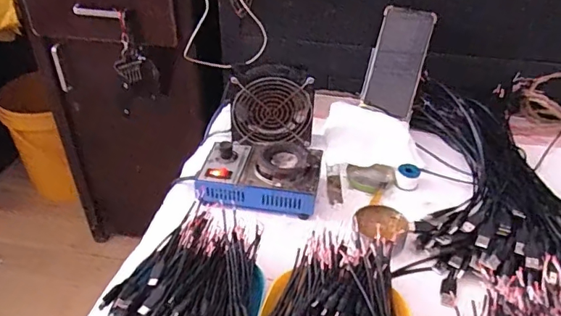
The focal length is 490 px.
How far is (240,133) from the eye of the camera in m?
0.714

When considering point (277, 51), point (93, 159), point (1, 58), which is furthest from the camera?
point (1, 58)

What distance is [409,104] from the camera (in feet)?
2.456

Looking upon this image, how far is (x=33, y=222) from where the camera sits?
1.306 m

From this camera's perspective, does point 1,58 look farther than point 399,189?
Yes

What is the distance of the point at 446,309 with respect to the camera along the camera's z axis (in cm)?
49.4

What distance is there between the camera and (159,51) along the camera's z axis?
879 millimetres

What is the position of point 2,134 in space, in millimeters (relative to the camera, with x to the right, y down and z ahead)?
(-788, -67, 1383)

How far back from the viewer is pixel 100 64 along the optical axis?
96.6 centimetres

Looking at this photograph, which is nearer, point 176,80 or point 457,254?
point 457,254

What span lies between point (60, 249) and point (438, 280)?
3.420 ft

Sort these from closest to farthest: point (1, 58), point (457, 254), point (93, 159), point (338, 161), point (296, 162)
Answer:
point (457, 254), point (296, 162), point (338, 161), point (93, 159), point (1, 58)

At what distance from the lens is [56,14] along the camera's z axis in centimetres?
90.3

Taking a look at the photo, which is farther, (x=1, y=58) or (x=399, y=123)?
(x=1, y=58)

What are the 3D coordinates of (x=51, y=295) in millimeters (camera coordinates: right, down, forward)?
(-562, 337, 1196)

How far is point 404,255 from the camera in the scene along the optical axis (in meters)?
0.551

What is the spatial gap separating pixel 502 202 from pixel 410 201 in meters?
0.107

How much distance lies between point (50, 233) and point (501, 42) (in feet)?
3.738

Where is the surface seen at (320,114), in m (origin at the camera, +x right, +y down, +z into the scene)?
(0.062, -0.068, 0.771)

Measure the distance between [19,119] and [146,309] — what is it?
1.016 metres

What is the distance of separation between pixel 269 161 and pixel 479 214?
25.9cm

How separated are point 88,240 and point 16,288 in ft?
0.645

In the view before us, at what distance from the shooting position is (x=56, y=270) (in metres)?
1.224
